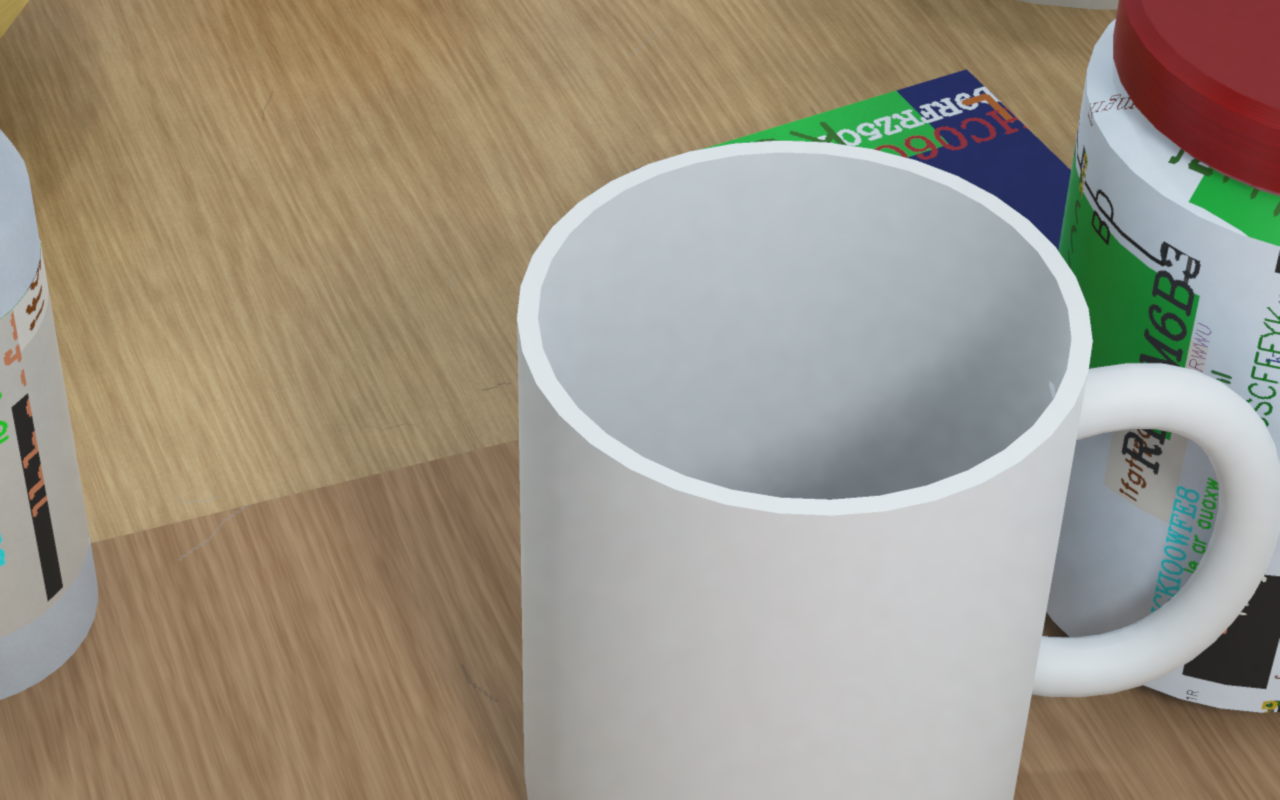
From this vantage point, how far off is the mug near <825, 392>?
[a] 26.0 inches
[b] 17.9 inches
b
From this vantage point, how far off is the surface at <1102, 469>?
[a] 17.7 inches
[b] 26.9 inches
[c] 11.7 inches
[d] 40.8 inches
a
From this vantage point, how far off is the surface at <871, 592>?
[a] 3.9 inches
[b] 7.5 inches
[c] 14.7 inches
c
From this vantage point, how far off is the surface at <970, 569>?
[a] 7.5 inches
[b] 15.0 inches
[c] 59.0 inches
[d] 29.7 inches
b
From this vantage point, how far off is the surface at <602, 701>?
[a] 30.5 inches
[b] 16.0 inches
[c] 8.4 inches
[d] 58.1 inches
b
From this vantage point, how far off is the surface at <1149, 417>?
[a] 5.5 inches
[b] 9.4 inches
[c] 15.9 inches
c
The surface at <333, 771> and the mug near <825, 392>: distance?
[a] 8.3 inches
[b] 4.2 inches
b
How far away does the surface at <333, 771> sit from the point where this was shot?
[a] 8.6 inches
[b] 12.5 inches
[c] 18.1 inches
[d] 26.4 inches
c
